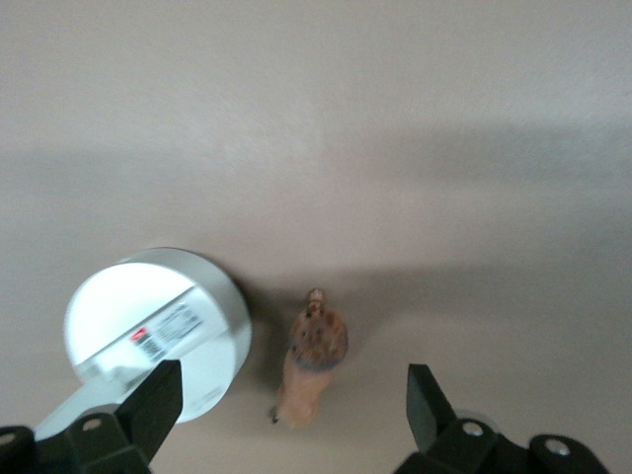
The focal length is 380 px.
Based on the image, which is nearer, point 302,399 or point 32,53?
point 302,399

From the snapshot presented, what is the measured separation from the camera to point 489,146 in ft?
0.76

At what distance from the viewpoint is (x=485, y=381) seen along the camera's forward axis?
0.878ft

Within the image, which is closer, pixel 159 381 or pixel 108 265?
pixel 159 381

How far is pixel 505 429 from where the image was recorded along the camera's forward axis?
274 mm

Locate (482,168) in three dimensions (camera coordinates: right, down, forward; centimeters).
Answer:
(10.1, -4.5, 23.5)

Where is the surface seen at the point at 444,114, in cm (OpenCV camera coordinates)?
(7.6, -7.7, 23.0)

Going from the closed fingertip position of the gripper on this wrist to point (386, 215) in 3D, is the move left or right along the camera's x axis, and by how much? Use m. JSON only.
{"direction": "right", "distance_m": 0.054}

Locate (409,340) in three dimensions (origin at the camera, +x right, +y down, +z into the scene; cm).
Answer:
(6.3, 6.9, 26.7)

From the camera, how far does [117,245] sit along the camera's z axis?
27.5 cm

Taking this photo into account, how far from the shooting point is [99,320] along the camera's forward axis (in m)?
0.25

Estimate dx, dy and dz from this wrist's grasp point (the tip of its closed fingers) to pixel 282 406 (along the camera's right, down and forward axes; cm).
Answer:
(-1.2, 4.0, 7.2)

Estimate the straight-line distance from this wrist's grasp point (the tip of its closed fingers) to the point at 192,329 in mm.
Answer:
112

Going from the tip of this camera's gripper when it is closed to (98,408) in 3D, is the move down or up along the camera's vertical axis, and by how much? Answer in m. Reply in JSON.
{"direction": "down", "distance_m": 0.041}

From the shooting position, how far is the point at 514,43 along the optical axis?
217 millimetres

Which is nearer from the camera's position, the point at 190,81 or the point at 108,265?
the point at 190,81

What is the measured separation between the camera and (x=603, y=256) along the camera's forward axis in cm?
23.9

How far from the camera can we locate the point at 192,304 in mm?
244

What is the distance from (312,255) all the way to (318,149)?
7.0 centimetres

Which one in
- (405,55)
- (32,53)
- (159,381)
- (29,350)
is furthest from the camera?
(29,350)

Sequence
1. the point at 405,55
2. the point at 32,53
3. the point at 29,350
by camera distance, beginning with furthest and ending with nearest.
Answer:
1. the point at 29,350
2. the point at 32,53
3. the point at 405,55

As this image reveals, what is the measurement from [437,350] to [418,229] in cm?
8.7

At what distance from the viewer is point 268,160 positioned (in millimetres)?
248

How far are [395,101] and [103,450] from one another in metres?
0.22

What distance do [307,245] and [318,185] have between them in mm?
41

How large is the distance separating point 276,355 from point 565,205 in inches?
8.57

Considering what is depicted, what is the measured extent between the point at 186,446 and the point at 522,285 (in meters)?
0.29
